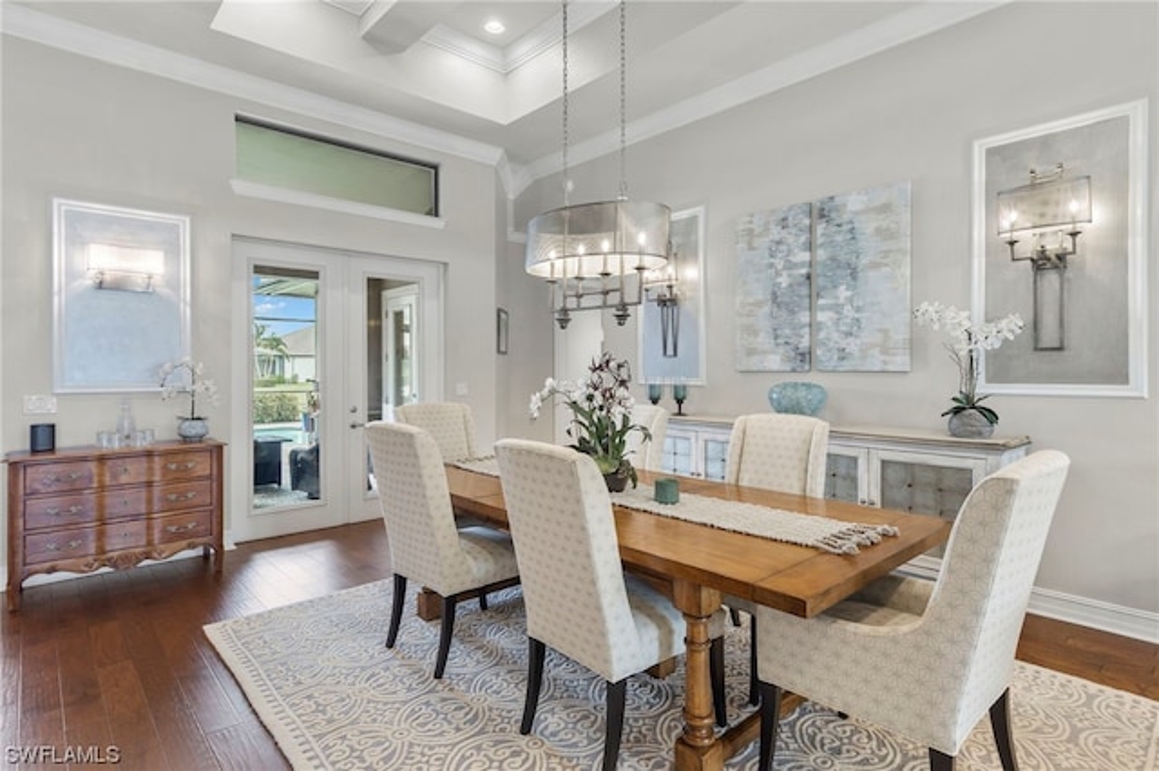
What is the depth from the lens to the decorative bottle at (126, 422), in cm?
391.2
